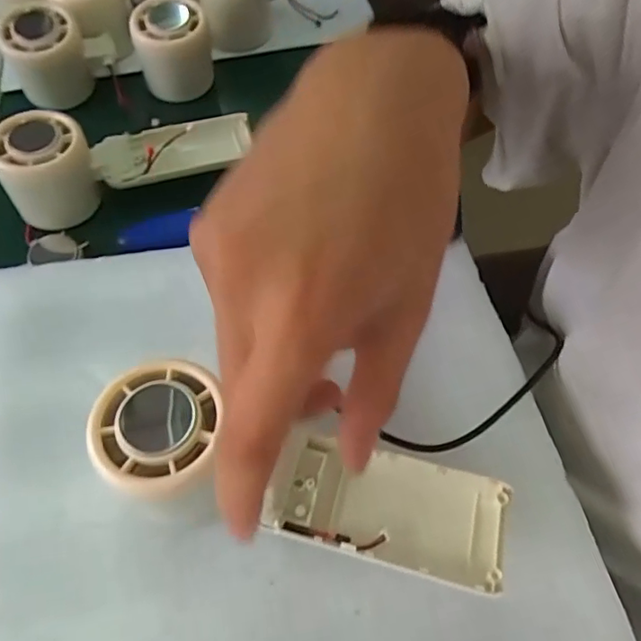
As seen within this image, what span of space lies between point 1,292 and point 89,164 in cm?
10.2

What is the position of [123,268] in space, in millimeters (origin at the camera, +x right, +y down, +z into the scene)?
(-114, -30, 311)

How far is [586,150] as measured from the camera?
289 millimetres

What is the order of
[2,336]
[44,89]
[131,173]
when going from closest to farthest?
[2,336] < [131,173] < [44,89]

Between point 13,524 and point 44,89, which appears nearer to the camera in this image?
point 13,524

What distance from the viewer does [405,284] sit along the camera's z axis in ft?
0.546

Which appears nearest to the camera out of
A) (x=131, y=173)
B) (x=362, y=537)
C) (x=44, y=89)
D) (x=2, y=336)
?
(x=362, y=537)

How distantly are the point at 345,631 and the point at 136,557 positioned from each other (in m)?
0.092

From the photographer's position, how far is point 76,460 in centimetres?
25.3

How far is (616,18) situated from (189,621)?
0.298m

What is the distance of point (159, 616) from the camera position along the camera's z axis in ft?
0.719

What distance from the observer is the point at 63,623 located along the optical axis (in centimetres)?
21.9

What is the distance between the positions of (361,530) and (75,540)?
0.123m

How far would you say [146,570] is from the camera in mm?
229

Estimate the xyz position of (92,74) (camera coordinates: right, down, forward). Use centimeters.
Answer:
(-18.2, -19.6, 42.4)

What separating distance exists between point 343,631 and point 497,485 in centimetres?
8.5

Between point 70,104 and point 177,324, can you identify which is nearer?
point 177,324

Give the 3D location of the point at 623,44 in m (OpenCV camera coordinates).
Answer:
(0.125, -0.114, 0.229)

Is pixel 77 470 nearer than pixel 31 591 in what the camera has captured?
No

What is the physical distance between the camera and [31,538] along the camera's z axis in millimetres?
234

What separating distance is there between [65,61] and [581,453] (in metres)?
0.420

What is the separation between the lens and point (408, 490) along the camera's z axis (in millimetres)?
229

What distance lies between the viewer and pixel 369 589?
23.1 cm
